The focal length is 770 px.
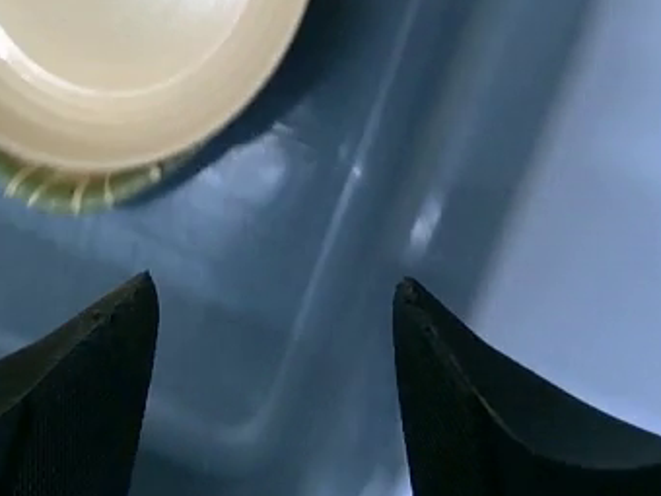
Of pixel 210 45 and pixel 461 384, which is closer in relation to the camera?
pixel 461 384

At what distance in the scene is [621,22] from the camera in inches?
12.56

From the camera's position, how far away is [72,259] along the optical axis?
1.172ft

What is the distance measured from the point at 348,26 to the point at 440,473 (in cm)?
25.7

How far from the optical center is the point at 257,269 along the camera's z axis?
1.138ft

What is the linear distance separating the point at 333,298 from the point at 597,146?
13.1 centimetres

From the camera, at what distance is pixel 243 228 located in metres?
0.34

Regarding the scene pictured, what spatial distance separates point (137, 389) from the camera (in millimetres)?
135

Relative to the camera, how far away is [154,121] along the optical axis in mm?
297

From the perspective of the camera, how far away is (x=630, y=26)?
319 mm

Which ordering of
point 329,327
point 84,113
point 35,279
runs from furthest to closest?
point 35,279 → point 329,327 → point 84,113

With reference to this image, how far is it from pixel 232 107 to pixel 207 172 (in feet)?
0.23

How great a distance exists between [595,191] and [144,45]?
20.0cm

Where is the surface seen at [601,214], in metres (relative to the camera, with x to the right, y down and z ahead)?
(0.117, -0.015, 0.333)

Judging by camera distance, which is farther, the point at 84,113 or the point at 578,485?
the point at 84,113

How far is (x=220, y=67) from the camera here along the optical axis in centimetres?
28.6

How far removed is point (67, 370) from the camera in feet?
0.32

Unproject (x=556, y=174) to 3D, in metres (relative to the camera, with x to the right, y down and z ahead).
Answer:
(0.098, -0.032, 0.332)

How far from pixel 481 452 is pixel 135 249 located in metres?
0.30

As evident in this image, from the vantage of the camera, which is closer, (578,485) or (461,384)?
(578,485)

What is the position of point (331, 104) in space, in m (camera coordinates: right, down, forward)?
(0.000, -0.063, 0.331)

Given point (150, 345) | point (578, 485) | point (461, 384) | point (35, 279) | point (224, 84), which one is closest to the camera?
point (578, 485)

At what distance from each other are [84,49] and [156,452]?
18.4cm
